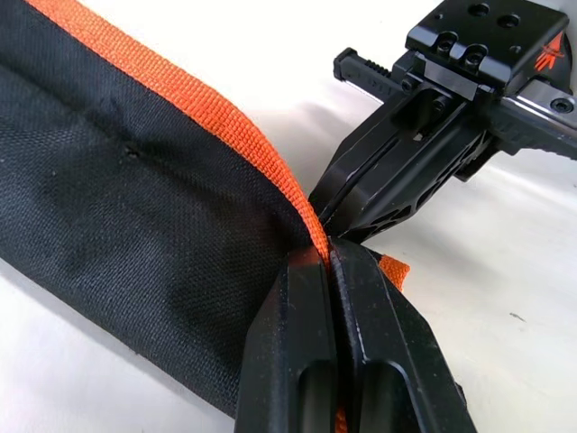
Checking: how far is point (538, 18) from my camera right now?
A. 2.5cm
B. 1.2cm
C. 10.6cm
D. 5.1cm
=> C
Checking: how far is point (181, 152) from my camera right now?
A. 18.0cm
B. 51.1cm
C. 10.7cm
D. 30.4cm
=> C
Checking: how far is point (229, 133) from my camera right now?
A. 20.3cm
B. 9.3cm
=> B
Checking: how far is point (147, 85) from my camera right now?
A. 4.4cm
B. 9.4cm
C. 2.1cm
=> B
